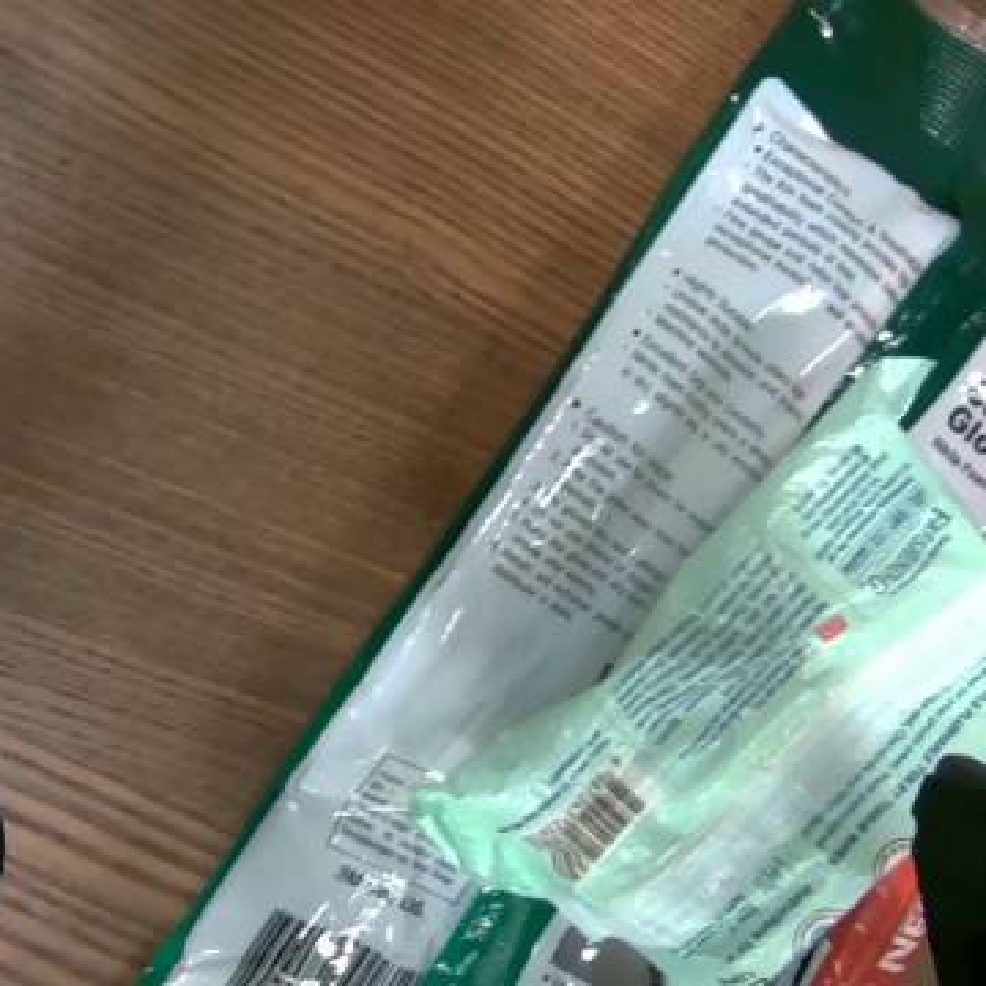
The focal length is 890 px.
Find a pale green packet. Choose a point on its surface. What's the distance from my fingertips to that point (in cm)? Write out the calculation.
Where the fingertips would meet: pixel (454, 810), depth ≈ 9.5 cm
Pale green packet: pixel (688, 806), depth ≈ 16.3 cm
Ahead = object depth - fingertip depth = 16.3 - 9.5 = 6.8 cm
Right of the fingertips ≈ 4.2 cm
Down from the fingertips ≈ 2.3 cm
Straight-line distance = √(ahead² + right² + down²) = √(6.8² + 4.2² + 2.3²) = 8.3 cm
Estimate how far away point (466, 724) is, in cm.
18.5
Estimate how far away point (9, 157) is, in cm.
17.2
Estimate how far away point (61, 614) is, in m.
0.182
